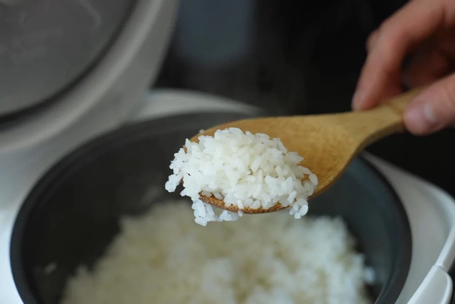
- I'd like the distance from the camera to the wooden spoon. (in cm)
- 31.0 cm
